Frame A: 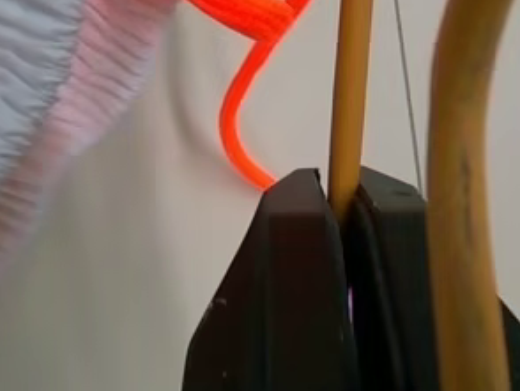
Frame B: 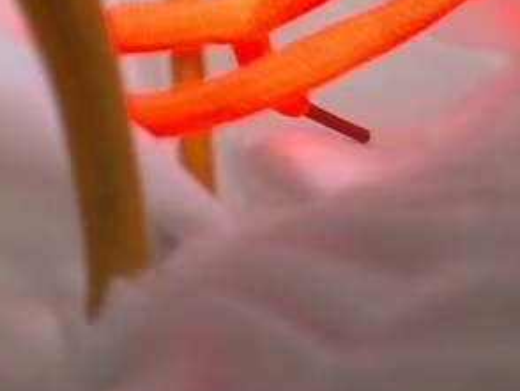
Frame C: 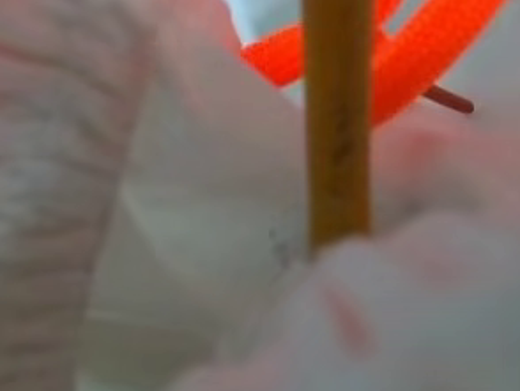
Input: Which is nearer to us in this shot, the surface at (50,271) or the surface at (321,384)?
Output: The surface at (321,384)
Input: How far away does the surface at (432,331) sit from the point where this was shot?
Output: About 8.0 cm
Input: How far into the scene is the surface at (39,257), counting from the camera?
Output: About 10.4 cm
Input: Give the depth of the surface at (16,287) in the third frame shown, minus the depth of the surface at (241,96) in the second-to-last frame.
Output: -2.0 cm
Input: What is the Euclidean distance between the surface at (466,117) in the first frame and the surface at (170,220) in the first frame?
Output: About 13.4 cm
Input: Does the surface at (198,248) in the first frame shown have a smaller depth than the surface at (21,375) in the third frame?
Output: No
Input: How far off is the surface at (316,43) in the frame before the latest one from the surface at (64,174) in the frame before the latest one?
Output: About 4.9 cm
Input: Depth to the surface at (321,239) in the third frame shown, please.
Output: About 11.3 cm
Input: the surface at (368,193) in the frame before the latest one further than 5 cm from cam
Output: Yes
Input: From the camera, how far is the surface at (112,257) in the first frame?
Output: About 17.0 cm
